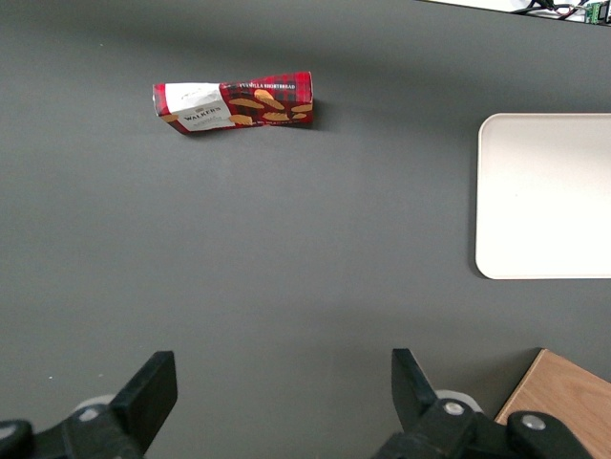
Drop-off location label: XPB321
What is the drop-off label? The drop-off label is XPB321.
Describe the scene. A grey surface is seen from above, with a red patterned package near the upper left and a pale tray at the right edge. Black gripper parts reach in from the bottom, next to a brown wooden piece in the lower right corner. Some wires and a bit of green circuit board show at the top right.
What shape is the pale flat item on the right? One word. Rectangular
how far away is the spot at (12, 303) from the camera in this shot
(Unit: centimetres) 60.9 centimeters
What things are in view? A red package, a pale tray, a wooden piece, black gripper parts, and some wires with a bit of green circuit board.
